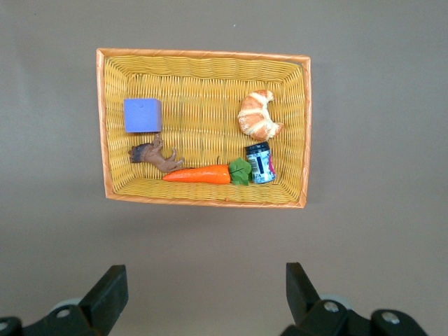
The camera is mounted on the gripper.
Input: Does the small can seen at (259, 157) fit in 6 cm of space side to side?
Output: yep
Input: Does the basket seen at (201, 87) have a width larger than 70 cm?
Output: nope
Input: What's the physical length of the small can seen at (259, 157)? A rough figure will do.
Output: 8 cm
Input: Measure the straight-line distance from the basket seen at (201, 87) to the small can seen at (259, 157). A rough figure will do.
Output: 19 cm
